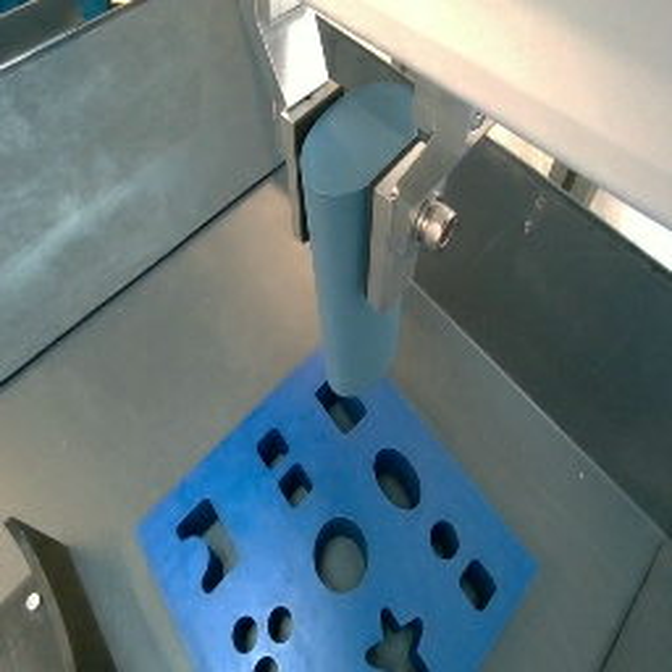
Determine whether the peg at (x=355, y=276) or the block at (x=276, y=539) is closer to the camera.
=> The peg is closer to the camera.
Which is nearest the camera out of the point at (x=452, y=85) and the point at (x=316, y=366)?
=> The point at (x=452, y=85).
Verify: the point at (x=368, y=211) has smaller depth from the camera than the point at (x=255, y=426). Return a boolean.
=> true
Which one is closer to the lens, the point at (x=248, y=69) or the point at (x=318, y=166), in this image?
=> The point at (x=318, y=166) is nearer.
